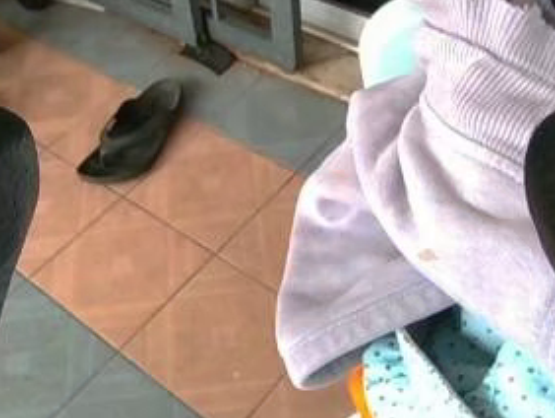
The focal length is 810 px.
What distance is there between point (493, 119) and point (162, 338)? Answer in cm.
My estimate is 80.2 centimeters.
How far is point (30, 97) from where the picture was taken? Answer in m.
The depth is 1.263 meters.
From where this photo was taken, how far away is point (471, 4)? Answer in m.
0.255 meters.
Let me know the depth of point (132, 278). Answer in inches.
That's 41.1 inches.
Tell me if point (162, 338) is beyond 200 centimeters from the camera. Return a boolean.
False
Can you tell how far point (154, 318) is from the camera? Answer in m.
Looks like 1.011 meters.
